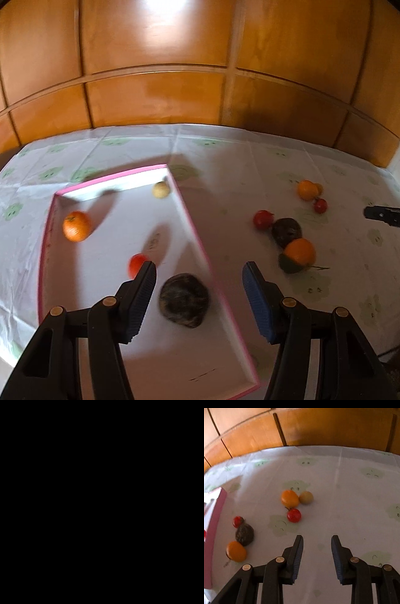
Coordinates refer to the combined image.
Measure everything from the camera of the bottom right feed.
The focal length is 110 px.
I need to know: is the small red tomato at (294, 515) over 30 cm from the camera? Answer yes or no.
no
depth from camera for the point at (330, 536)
18 cm
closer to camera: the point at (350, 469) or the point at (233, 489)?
the point at (350, 469)
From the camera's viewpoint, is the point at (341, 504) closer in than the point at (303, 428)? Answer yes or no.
yes
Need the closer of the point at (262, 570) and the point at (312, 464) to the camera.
the point at (262, 570)
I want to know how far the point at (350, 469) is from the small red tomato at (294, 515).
18 cm
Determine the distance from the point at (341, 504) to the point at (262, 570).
18 cm
